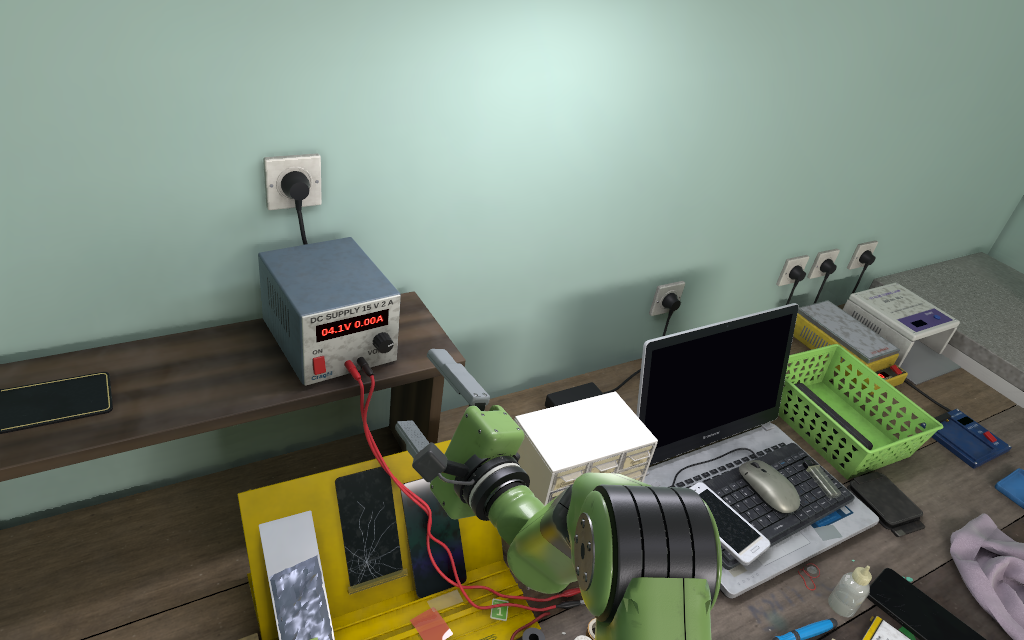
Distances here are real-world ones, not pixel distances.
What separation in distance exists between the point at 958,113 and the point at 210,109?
154.6 centimetres

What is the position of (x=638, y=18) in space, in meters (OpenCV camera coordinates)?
(0.179, -0.427, 0.999)

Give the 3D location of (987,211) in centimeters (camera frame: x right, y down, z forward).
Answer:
(128.7, -29.4, 190.8)

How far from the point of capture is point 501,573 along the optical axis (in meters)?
0.98

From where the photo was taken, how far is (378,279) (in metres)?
0.86

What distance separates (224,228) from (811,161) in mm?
1097

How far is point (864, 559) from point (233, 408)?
3.116ft

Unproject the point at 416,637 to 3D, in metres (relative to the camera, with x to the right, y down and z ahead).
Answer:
(-0.120, 0.399, 0.885)

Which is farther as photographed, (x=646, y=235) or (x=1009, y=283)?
(x=1009, y=283)

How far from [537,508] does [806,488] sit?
68.3 cm

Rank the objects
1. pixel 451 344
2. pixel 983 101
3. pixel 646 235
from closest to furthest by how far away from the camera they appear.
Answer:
pixel 451 344 < pixel 646 235 < pixel 983 101

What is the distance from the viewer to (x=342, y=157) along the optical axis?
0.90 m

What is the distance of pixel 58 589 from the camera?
874 mm

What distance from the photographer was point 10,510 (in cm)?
94.9

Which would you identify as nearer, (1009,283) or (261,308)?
(261,308)

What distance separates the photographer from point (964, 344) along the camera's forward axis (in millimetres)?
1625

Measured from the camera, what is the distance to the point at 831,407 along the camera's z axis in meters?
1.39

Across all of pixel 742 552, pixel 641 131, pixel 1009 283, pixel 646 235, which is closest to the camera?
pixel 742 552

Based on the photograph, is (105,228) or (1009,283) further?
(1009,283)

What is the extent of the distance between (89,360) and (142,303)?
9.1 centimetres

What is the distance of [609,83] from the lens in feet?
3.41

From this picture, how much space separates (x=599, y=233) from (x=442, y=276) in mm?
295

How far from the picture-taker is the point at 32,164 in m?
0.73
